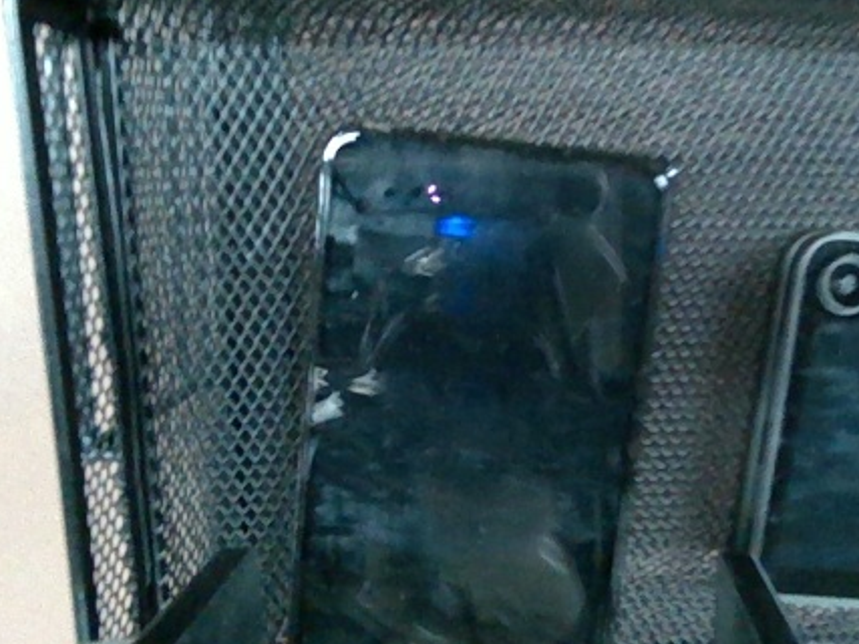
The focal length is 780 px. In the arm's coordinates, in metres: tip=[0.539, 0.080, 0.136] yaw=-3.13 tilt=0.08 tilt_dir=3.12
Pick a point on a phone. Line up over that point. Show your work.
Phone: pixel (489, 266)
Spot straight below the gripper: (494, 569)
Error right in the picture ≈ 0.001 m
Error up in the picture ≈ 0.065 m
Picture right, in the arm's axes = (cos(yaw), sin(yaw)) = (cos(-3.13), sin(-3.13)) = (-1.000, -0.012)
Picture up, in the arm's axes = (-sin(yaw), cos(yaw)) = (0.012, -1.000)
Move = error right × picture right + error up × picture up = 0.001 × (-1.000, -0.012) + 0.065 × (0.012, -1.000) = (0.000, -0.065) m
New position = tip + move = (0.539, 0.080) + (0.000, -0.065) = (0.539, 0.015) m
Distance to move = √(0.000² + (-0.065)²) = 0.065 m
Lined up to begin with (within 0.02 m)? 0.065 ≥ 0.02, so no
